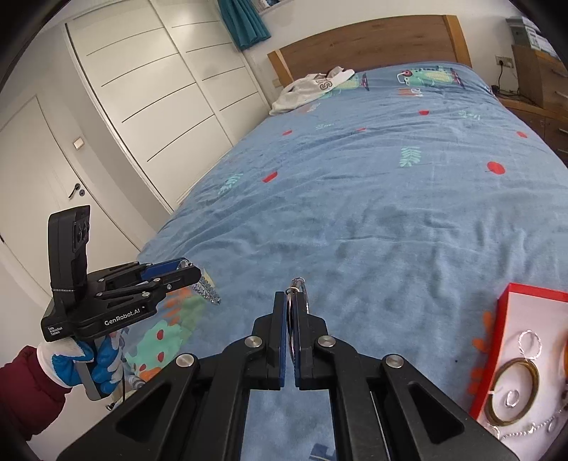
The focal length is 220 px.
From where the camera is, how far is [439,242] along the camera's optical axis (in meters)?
0.239

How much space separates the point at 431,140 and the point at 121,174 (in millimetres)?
1596

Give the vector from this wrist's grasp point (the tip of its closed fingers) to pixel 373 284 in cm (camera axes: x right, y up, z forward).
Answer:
(10.1, -1.5, 12.0)

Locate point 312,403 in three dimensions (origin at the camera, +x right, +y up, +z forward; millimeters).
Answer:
(25, -171, 185)

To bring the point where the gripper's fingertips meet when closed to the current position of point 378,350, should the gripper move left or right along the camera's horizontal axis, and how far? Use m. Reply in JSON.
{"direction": "right", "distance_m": 0.092}

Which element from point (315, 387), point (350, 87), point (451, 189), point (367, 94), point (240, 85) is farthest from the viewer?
point (240, 85)

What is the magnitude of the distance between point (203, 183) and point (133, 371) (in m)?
0.744

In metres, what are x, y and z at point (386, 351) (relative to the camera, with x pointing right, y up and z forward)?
(0.100, -0.113, 0.189)

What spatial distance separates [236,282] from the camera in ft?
1.171

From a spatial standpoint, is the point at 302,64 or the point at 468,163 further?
the point at 302,64

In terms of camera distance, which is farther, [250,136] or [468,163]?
[250,136]

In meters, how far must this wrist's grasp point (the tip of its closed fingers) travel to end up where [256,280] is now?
0.221

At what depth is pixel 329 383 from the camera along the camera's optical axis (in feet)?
0.215

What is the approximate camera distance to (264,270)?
0.349 metres

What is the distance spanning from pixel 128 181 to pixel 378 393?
150.3cm

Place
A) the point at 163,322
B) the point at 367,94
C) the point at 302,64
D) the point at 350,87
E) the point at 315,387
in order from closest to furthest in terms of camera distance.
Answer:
the point at 315,387
the point at 163,322
the point at 367,94
the point at 350,87
the point at 302,64

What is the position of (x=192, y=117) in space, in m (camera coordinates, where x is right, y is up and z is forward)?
(-0.641, 0.824, 1.181)

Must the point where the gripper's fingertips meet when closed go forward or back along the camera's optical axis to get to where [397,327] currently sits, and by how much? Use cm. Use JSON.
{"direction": "forward", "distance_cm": 7.2}

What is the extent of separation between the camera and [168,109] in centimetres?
102.0

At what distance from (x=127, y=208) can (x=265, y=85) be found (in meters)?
1.632

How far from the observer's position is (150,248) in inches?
26.69

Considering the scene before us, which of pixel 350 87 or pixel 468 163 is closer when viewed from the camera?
pixel 468 163

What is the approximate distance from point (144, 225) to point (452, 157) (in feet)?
6.291

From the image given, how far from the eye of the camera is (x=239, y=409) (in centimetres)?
4.8

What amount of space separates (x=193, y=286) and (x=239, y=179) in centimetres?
49.4

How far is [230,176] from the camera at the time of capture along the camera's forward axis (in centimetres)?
72.3

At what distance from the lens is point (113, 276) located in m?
0.179
